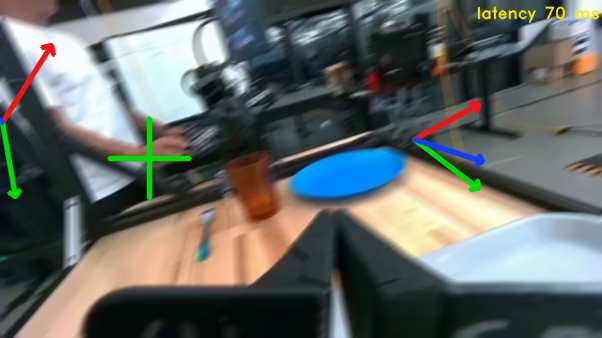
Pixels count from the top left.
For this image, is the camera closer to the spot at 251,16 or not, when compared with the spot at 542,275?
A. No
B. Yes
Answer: A.
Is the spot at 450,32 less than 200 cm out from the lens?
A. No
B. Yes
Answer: A.
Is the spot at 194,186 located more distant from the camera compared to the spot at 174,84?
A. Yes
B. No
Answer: B.
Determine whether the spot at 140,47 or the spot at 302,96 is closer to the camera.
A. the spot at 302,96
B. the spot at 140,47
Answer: A.
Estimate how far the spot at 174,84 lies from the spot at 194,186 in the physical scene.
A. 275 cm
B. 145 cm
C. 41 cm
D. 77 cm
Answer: A.
